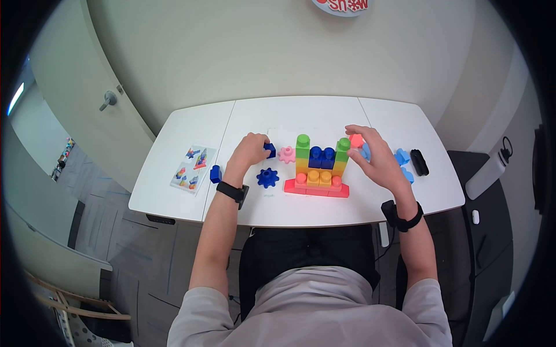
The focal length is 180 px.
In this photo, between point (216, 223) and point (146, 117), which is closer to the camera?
point (216, 223)

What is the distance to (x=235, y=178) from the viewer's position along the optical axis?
41.7cm

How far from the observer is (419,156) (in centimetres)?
52.3

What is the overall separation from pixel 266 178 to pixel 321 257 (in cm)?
29.7

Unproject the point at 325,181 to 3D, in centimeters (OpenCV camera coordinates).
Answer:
(13.1, 3.2, 44.7)

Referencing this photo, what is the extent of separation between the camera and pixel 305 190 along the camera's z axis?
499mm

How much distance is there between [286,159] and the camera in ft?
1.92

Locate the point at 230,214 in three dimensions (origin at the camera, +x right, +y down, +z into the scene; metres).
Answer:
(-0.104, 0.106, 0.399)

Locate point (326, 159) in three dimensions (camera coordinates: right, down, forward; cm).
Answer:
(12.5, -2.3, 42.6)

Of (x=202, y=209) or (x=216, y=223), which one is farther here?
(x=202, y=209)

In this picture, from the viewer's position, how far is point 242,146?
45.6cm

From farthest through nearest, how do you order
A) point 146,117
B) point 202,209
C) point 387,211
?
point 146,117, point 202,209, point 387,211

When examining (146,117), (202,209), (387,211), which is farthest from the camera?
(146,117)

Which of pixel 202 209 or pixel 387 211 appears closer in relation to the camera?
pixel 387 211

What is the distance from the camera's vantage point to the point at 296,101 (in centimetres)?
77.0

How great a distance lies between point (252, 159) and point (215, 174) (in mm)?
183

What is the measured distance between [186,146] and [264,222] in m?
0.47

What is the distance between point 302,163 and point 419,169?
0.47 m

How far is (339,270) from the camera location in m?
0.41

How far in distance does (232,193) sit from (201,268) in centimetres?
18.8

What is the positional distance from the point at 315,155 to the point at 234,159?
0.20 metres

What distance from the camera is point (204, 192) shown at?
1.833 ft

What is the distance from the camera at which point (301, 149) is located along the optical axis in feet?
1.32
